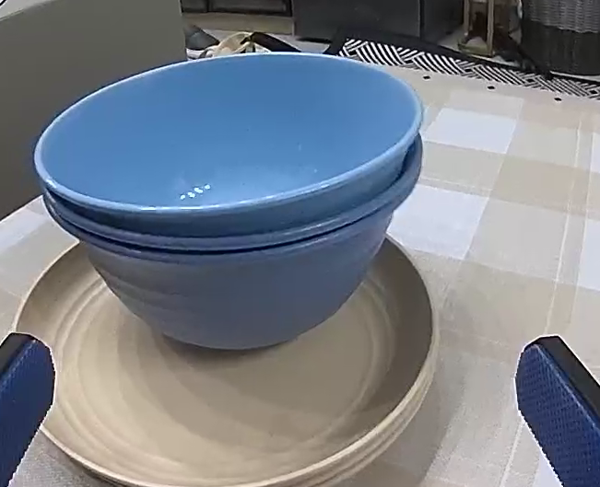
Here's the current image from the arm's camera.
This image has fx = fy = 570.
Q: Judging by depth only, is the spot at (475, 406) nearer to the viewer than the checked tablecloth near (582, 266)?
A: Yep
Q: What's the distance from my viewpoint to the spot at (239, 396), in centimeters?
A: 23.9 centimeters
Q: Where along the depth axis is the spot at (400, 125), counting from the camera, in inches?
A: 9.1 inches
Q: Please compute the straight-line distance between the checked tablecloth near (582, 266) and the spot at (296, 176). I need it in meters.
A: 0.184 meters
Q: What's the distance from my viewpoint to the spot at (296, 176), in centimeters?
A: 29.5 centimeters
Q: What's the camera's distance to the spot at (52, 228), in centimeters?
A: 39.4 centimeters
